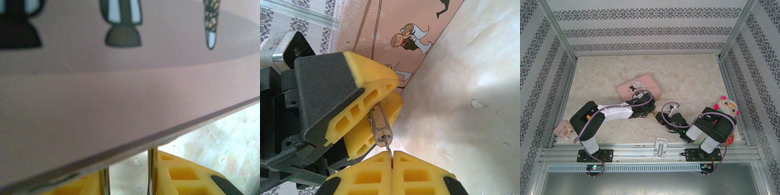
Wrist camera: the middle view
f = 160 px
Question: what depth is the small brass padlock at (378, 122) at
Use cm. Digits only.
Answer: 9.9

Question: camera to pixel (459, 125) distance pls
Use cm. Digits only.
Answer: 11.4

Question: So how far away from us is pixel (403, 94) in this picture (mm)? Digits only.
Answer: 192

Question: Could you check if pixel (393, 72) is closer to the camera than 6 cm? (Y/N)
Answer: N

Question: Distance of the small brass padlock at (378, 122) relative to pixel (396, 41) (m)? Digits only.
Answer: 0.075

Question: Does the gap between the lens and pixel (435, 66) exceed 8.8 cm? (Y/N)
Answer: Y

